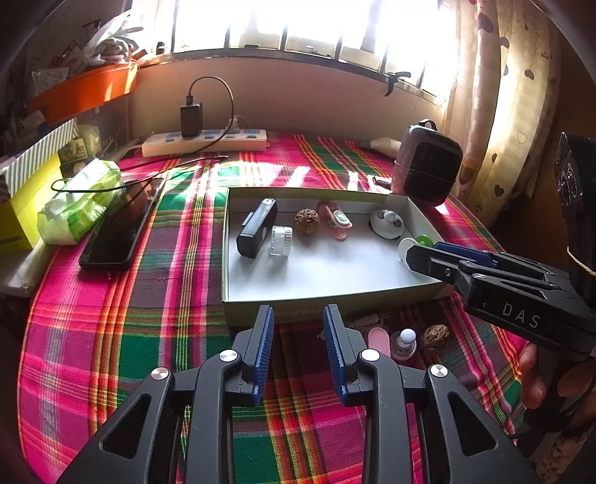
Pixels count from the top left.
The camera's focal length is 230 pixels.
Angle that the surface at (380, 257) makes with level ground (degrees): 0
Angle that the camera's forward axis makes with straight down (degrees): 48
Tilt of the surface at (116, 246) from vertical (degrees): 88
